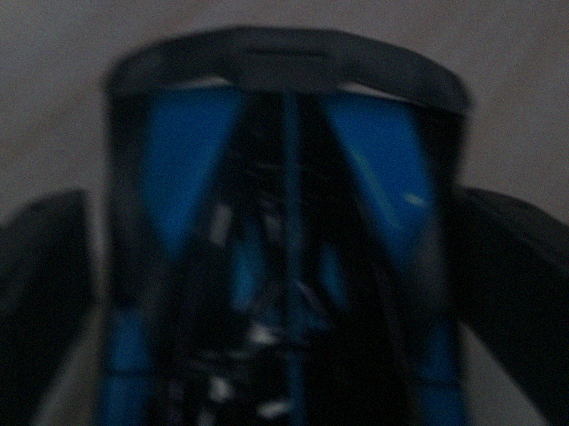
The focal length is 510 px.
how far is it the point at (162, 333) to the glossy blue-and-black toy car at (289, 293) My estimate is 0.019 m.
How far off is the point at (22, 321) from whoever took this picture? About 0.063 m from the camera.
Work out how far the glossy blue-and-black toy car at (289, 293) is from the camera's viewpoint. Somewhere near 0.076 m.
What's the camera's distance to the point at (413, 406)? Around 0.077 m.
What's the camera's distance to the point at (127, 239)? I'd estimate 0.076 m.
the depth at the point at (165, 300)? It's about 0.074 m away.
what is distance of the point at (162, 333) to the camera 0.074 m or so.
